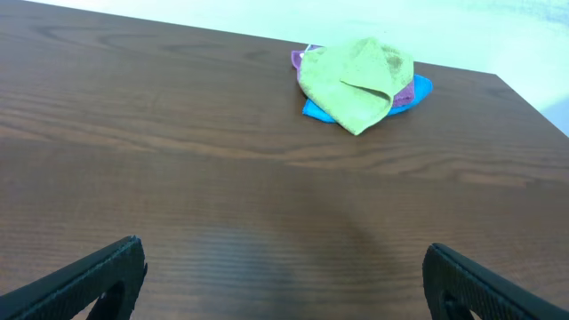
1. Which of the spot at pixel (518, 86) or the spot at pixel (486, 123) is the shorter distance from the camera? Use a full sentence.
Of the spot at pixel (518, 86) and the spot at pixel (486, 123), the camera is closer to the spot at pixel (486, 123).
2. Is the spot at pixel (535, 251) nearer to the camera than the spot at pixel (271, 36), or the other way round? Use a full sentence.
In the depth comparison of the spot at pixel (271, 36) and the spot at pixel (535, 251), the closer one is the spot at pixel (535, 251).
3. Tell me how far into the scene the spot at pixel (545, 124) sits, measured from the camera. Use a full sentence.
The camera is separated from the spot at pixel (545, 124) by 505 mm.
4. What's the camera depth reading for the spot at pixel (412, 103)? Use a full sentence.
From the lens, the spot at pixel (412, 103) is about 443 mm away.
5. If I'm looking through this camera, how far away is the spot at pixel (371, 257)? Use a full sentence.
The range from the camera to the spot at pixel (371, 257) is 262 mm.
